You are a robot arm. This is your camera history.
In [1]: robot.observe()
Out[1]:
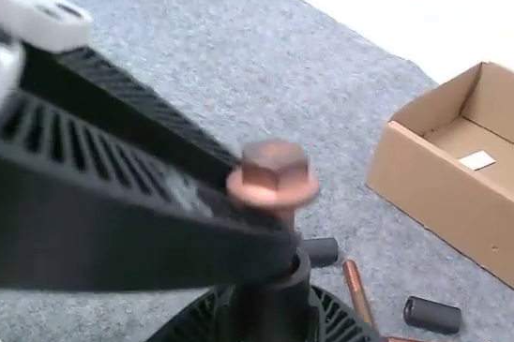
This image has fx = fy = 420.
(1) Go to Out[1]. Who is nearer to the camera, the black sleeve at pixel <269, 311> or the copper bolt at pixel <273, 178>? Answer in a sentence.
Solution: Of the black sleeve at pixel <269, 311> and the copper bolt at pixel <273, 178>, the one in front from the camera's view is the copper bolt.
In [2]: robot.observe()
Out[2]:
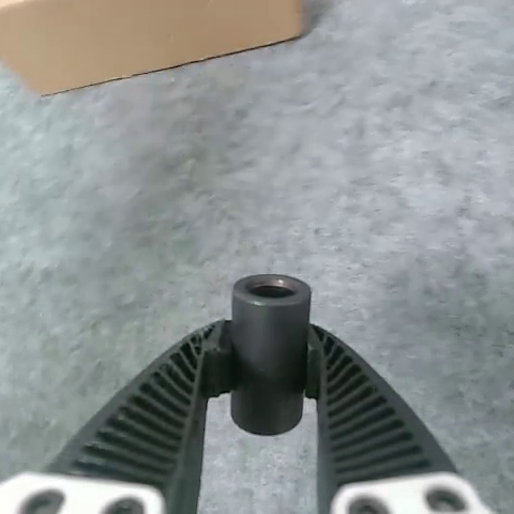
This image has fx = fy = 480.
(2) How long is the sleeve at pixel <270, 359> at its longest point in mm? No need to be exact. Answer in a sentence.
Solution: In real life, the sleeve at pixel <270, 359> is about 42 mm long.
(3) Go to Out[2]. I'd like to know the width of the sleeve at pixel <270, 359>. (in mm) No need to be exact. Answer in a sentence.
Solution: Width-wise, the sleeve at pixel <270, 359> comes in at 18 mm.
